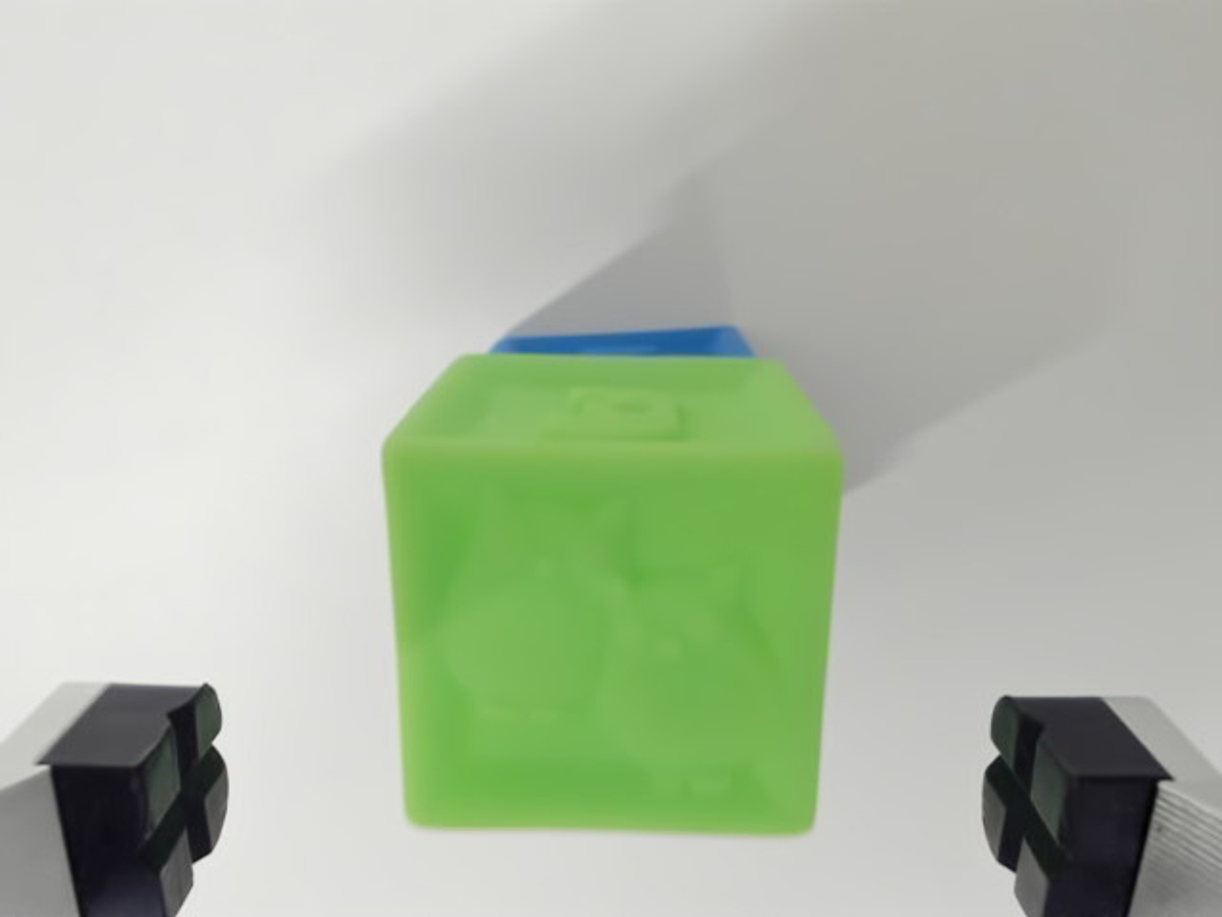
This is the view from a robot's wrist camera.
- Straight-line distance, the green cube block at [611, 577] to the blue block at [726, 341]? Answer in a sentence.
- A string stretched from the green cube block at [611, 577] to the blue block at [726, 341] would measure 3.8 inches.
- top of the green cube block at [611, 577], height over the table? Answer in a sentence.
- The top of the green cube block at [611, 577] is 4.1 inches above the table.
